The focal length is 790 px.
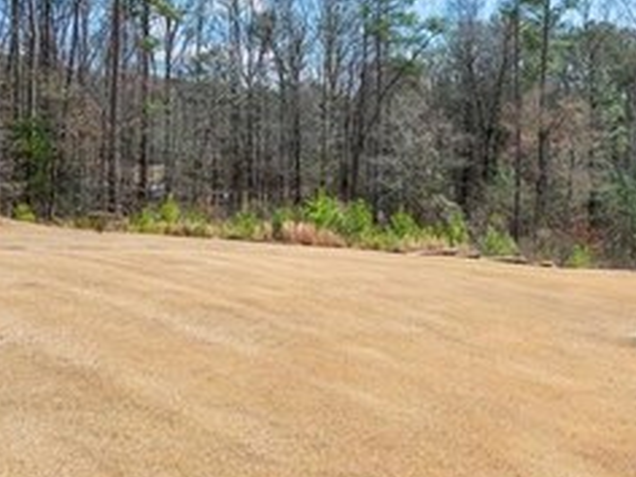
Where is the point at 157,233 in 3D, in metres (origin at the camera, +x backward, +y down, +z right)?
(-21.72, -0.24, -3.74)

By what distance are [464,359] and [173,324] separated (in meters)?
3.14

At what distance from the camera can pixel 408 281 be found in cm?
1262

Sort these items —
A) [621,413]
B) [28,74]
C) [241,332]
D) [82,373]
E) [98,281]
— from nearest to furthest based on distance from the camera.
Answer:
[621,413] → [82,373] → [241,332] → [98,281] → [28,74]

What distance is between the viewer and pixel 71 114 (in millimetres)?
29659

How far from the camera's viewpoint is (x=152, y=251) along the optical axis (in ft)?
50.1

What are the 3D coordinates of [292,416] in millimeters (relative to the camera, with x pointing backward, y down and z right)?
(-6396, 1306, -122)

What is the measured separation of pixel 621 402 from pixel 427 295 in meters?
4.90

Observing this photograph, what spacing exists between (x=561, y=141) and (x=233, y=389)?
25.1 meters

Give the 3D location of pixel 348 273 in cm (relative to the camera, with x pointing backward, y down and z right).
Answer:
(-1329, 54, 58)

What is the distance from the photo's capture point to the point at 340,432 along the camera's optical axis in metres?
6.05

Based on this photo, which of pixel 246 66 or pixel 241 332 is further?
pixel 246 66

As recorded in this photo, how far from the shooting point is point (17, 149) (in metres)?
28.8

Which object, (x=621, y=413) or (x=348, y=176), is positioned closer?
(x=621, y=413)

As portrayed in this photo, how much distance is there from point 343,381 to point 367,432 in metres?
1.26

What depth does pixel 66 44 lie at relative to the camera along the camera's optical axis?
3343 centimetres

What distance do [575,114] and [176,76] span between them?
714 inches

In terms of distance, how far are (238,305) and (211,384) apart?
3053 millimetres

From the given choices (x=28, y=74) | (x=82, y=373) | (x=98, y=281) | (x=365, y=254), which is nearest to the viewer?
(x=82, y=373)

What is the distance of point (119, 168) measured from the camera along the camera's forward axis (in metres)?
29.9

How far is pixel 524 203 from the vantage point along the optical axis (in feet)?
100

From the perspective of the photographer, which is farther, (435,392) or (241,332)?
(241,332)

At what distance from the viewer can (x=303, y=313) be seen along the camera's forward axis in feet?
32.4
